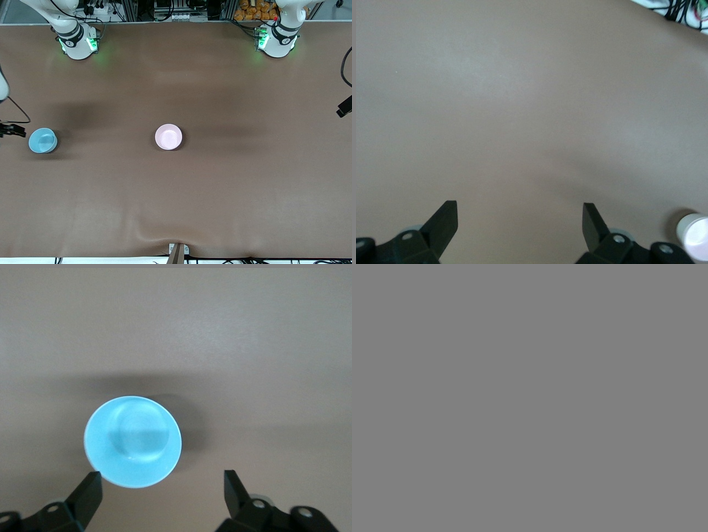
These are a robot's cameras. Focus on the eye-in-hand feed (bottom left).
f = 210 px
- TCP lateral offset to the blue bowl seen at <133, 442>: Left by 5.3 centimetres.
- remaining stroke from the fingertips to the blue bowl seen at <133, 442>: 14.9 centimetres.
